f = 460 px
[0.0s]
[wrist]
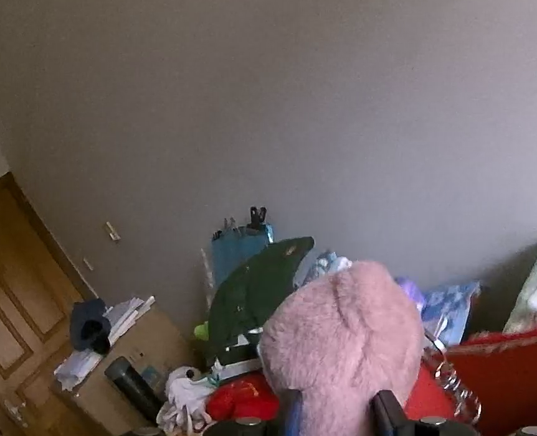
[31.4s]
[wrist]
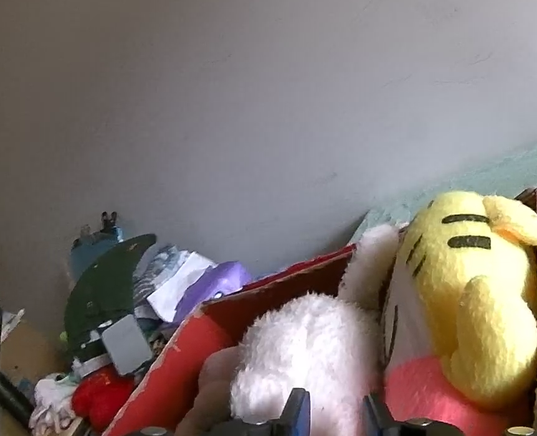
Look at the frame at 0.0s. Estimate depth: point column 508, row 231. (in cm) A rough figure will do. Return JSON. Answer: {"answer_cm": 65}
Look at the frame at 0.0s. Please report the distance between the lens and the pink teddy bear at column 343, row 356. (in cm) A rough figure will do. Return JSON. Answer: {"answer_cm": 13}
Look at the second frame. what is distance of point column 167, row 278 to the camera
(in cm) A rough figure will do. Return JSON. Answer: {"answer_cm": 78}
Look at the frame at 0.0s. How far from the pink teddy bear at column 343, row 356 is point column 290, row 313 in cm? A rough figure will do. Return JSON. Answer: {"answer_cm": 2}
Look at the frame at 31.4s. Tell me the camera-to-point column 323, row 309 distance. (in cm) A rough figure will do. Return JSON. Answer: {"answer_cm": 21}
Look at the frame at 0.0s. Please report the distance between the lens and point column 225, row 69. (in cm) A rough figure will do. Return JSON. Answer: {"answer_cm": 89}
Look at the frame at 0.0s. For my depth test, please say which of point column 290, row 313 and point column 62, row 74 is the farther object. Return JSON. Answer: {"answer": "point column 62, row 74"}
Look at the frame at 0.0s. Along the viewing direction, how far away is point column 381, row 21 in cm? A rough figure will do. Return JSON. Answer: {"answer_cm": 62}
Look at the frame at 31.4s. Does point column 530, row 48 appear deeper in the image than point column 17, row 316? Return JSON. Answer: {"answer": false}
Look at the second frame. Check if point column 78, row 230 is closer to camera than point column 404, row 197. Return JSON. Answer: {"answer": false}
